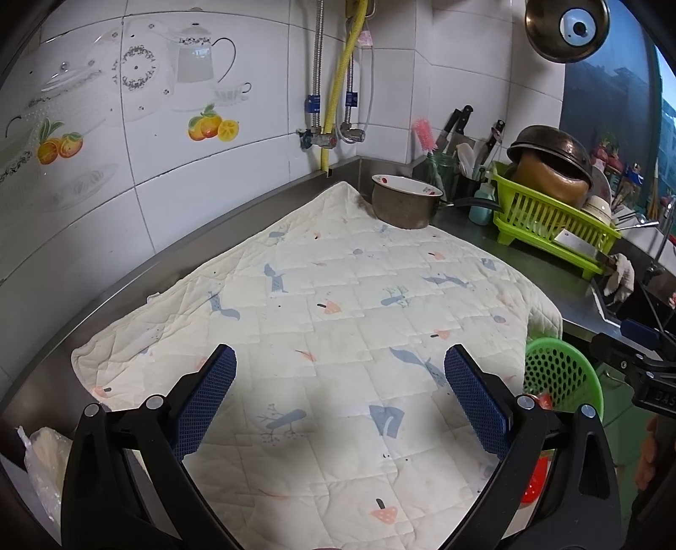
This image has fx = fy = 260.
From the camera, how far is point [382, 457]?
Options: 33.5 centimeters | 15.2 centimeters | 22.5 centimeters

22.5 centimeters

From the camera, how far is point [337, 336]?
Options: 62.5 centimeters | 11.6 centimeters | 20.4 centimeters | 35.7 centimeters

35.7 centimeters

From the camera, how far is point [493, 368]?
Options: 31.1 centimeters | 62.9 centimeters

31.1 centimeters

From the camera, how far is point [252, 346]?
Options: 17.8 centimeters | 62.5 centimeters | 33.4 centimeters | 117.1 centimeters

33.4 centimeters

From the camera, how far is point [539, 260]?
Options: 29.6 centimeters | 15.8 centimeters | 55.4 centimeters

55.4 centimeters

From the camera, how far is point [336, 404]?
Options: 27.7 centimeters | 12.7 centimeters | 2.7 centimeters | 5.8 centimeters

27.7 centimeters

